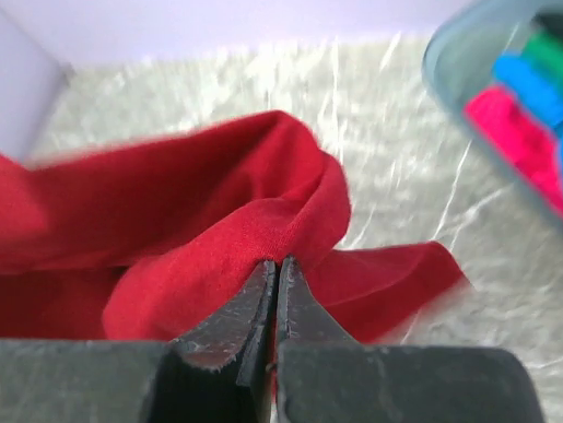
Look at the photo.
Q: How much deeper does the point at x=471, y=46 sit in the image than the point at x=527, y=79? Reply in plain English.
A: Depth-wise, the point at x=471, y=46 exceeds the point at x=527, y=79 by 8.1 centimeters.
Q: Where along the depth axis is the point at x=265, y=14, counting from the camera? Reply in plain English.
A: The scene depth at the point at x=265, y=14 is 63.7 centimeters.
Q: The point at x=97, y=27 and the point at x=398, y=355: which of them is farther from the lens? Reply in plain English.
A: Checking the point at x=97, y=27 against the point at x=398, y=355, the farther from the camera turns out to be the point at x=97, y=27.
